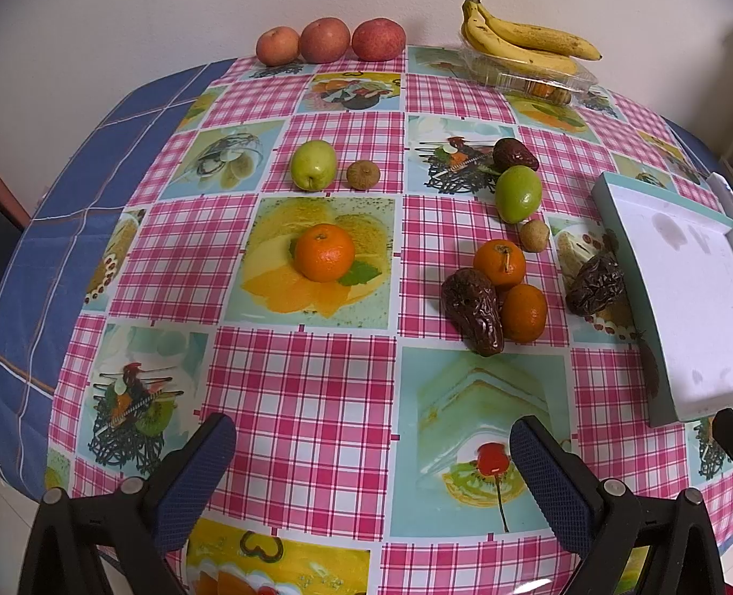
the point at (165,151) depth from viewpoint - 12 inches
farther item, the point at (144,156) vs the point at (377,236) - the point at (144,156)
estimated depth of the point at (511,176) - 9 inches
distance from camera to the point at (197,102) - 14 inches
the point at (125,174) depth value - 12 inches
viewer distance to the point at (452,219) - 10 inches
